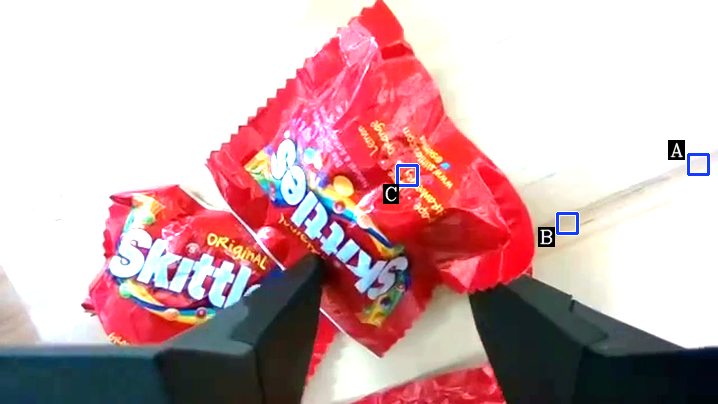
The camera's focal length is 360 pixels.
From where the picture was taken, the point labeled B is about 4 inches away.
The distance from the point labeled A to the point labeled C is 3 inches.
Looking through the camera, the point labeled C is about 3 inches away.
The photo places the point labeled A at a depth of 4 inches.
